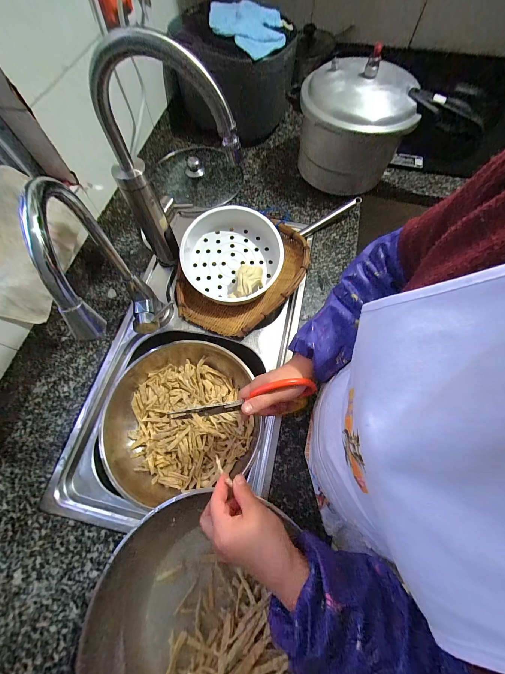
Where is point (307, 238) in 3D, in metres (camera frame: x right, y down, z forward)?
(0.141, -0.252, 0.660)

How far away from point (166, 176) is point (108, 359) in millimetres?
586

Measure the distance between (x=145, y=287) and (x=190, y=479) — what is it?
37.8cm

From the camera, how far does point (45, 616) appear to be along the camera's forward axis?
1.235 ft

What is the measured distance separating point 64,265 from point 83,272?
0.067 metres

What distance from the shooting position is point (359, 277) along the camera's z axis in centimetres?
35.0

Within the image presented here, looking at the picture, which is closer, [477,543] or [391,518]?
[477,543]

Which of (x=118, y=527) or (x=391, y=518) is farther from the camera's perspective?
(x=118, y=527)

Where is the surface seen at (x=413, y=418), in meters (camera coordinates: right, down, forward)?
(0.093, 0.047, 0.149)

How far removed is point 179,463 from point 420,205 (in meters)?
0.933

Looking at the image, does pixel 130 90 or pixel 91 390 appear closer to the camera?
pixel 91 390

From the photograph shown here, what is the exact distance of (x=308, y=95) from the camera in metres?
0.552

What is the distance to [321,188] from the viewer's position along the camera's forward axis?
707 millimetres

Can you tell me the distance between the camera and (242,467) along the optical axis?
1.623 ft

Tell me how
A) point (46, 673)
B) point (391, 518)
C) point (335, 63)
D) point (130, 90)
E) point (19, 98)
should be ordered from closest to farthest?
point (391, 518), point (46, 673), point (19, 98), point (335, 63), point (130, 90)

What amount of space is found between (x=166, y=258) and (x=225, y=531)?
54.2 cm

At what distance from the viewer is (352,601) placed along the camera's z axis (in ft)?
0.732

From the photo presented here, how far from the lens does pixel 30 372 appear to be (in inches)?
19.60

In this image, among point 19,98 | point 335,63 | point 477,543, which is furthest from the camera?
point 335,63

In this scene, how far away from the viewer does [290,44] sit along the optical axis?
0.711m

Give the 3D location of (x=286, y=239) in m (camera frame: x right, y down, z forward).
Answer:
(0.082, -0.238, 0.627)

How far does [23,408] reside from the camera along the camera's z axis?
1.627 ft

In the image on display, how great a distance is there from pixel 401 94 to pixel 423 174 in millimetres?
270
